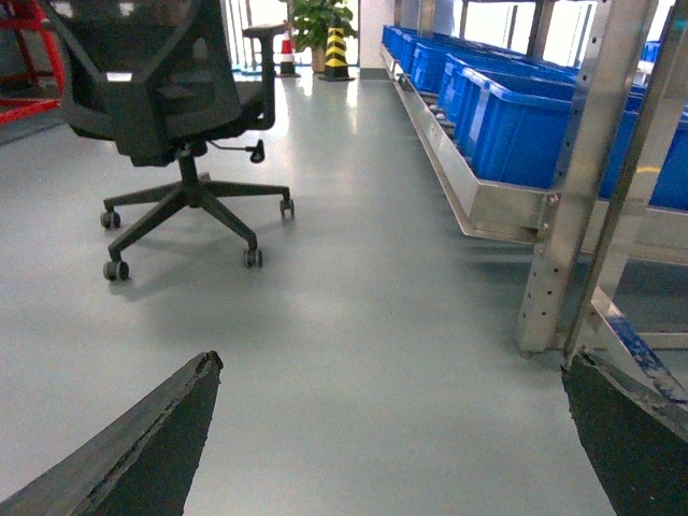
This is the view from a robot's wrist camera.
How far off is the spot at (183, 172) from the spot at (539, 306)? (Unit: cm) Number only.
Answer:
109
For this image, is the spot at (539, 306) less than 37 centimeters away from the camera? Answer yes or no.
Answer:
No.
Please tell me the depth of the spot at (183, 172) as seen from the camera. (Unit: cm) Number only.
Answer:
134
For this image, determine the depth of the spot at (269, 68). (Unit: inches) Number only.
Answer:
48
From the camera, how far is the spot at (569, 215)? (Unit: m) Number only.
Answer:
0.74
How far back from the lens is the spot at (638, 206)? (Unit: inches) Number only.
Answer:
26
